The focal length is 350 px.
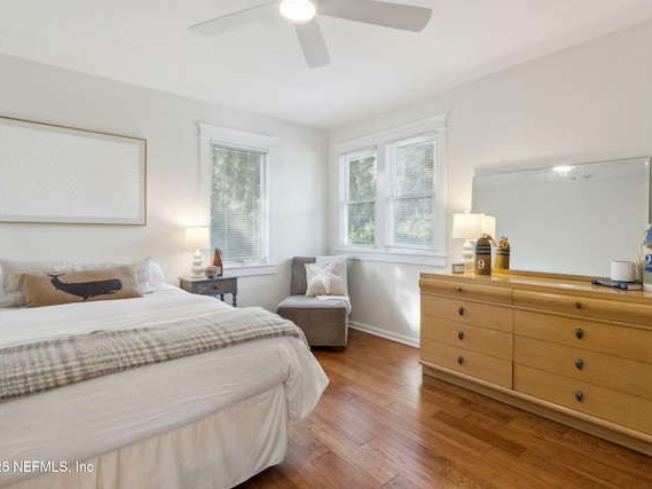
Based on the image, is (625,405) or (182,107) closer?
(625,405)

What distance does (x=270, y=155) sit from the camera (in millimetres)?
4211

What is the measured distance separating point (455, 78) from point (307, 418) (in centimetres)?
305

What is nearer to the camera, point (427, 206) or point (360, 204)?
point (427, 206)

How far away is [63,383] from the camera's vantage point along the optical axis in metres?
1.20

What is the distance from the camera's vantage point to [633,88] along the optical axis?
2298mm

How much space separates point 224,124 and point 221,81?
2.13 ft

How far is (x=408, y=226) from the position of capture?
384 cm

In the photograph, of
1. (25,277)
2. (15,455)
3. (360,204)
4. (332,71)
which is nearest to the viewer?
(15,455)

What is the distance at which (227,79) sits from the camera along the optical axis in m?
3.20

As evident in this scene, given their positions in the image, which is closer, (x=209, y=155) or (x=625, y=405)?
(x=625, y=405)

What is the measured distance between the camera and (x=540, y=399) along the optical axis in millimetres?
2235

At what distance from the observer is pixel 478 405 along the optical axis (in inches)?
96.0

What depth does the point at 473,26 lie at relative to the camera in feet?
7.66

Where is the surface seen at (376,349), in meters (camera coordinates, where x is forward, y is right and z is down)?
(3.60, 0.52, 1.09)

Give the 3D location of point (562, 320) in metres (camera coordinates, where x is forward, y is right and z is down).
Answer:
(2.14, 1.46, 0.47)

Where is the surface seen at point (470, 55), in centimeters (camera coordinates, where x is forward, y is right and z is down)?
(272, 113, -148)

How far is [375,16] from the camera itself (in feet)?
5.95

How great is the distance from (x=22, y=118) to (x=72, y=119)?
33cm

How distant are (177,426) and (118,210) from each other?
8.08 ft

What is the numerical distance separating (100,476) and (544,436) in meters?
2.27

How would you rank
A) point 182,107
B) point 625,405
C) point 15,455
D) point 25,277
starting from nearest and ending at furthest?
1. point 15,455
2. point 625,405
3. point 25,277
4. point 182,107

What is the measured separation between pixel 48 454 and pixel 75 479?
0.16m
